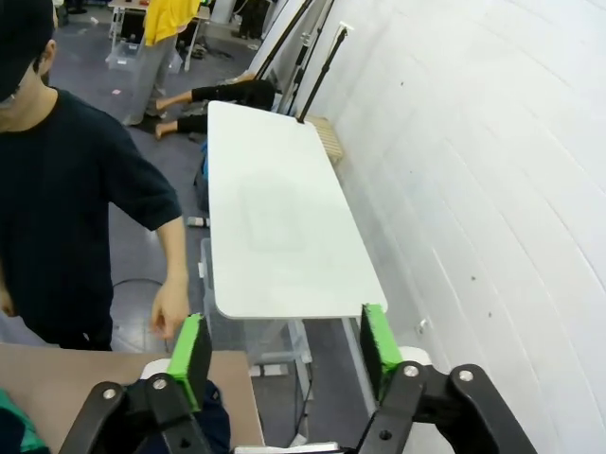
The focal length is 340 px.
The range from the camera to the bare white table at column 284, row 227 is 1204 millimetres.
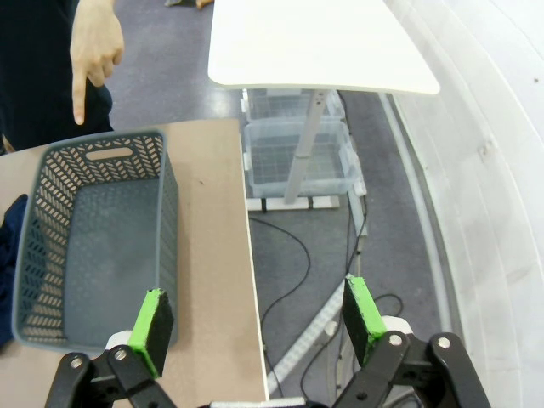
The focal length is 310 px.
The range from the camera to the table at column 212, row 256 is 464 millimetres.
